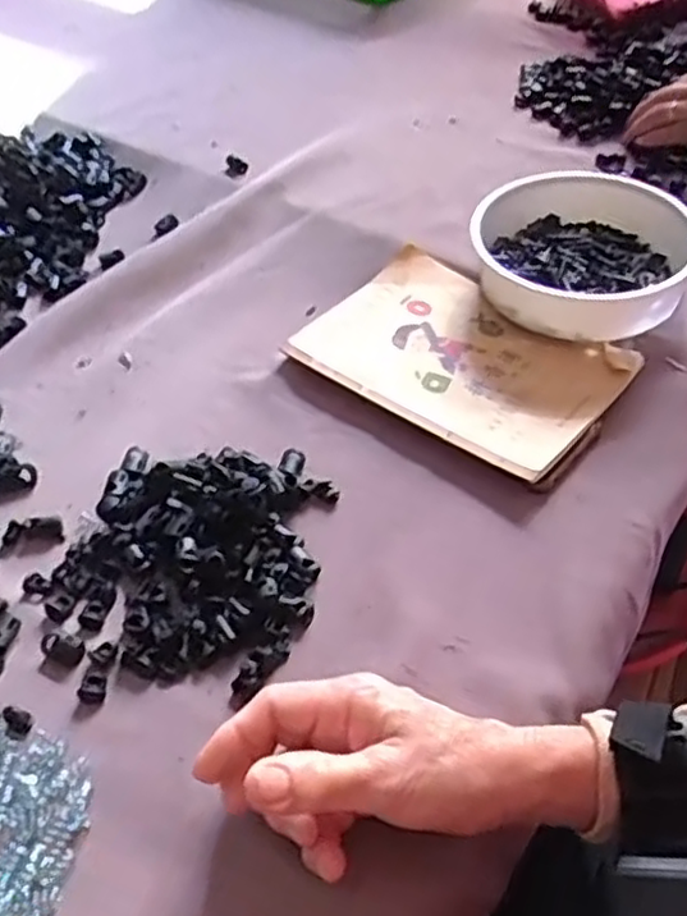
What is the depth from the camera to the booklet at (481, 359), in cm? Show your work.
Edges: (345, 297), (598, 430)
Physical size across the view ~ 19.9 cm
Size in the image = sqrt((598 - 345)**2 + (430 - 297)**2) = 286 px
Focal length ~ 820 px
Distance from the camera = focal length * physical size / size in the image = 820 * 19.9 / 286 = 57.1 cm
